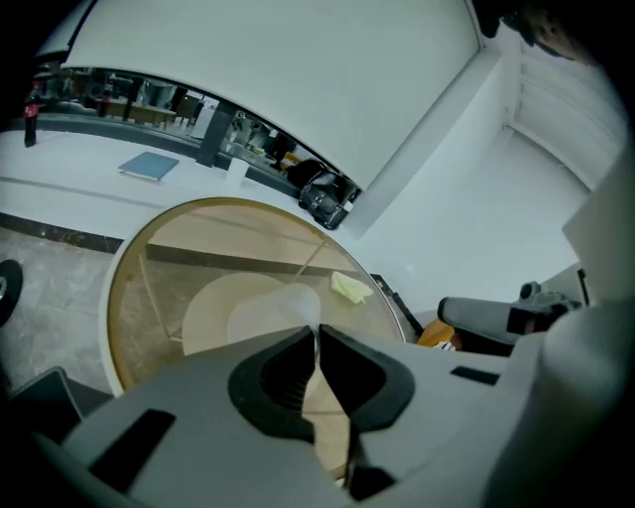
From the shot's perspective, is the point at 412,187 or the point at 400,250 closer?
the point at 412,187

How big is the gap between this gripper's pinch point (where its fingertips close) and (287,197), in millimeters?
818

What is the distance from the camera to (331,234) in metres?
0.836

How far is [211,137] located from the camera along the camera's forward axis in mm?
447

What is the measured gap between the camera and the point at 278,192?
78.6cm

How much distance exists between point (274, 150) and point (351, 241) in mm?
3811

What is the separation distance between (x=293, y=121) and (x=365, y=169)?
512mm

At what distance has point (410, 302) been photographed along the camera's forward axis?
156.0cm

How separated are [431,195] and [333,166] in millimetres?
845

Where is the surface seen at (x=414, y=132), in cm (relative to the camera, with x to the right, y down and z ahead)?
(64.9, -80.2, 72.7)

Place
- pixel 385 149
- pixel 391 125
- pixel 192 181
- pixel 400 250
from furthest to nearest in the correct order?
pixel 400 250 > pixel 385 149 > pixel 391 125 > pixel 192 181

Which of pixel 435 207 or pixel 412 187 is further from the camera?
pixel 435 207

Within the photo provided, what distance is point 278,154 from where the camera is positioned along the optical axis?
3.513 m

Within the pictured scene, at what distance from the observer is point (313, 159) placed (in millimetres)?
988

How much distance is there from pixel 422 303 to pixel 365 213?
4.315 feet

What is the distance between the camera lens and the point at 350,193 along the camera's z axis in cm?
77.3

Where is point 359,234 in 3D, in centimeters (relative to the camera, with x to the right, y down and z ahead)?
(29.5, -12.6, 99.6)

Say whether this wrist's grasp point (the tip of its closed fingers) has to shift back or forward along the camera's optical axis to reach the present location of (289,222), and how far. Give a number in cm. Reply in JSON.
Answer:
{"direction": "forward", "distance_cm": 38.6}

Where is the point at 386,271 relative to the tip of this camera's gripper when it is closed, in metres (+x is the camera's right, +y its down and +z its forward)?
(0.879, 0.179, 1.679)

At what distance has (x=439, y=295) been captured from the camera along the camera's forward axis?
53.11 inches

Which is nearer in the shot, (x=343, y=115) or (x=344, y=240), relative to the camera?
(x=343, y=115)

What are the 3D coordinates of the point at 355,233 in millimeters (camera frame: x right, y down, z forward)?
(273, -135, 1016)

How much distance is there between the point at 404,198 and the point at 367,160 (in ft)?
1.131

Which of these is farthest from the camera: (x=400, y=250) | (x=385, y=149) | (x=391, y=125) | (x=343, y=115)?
(x=400, y=250)

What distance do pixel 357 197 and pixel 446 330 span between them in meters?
1.163

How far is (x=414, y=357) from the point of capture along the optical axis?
5.4 centimetres

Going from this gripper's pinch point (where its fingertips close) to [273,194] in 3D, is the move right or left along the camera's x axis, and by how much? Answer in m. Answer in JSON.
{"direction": "left", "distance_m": 0.229}
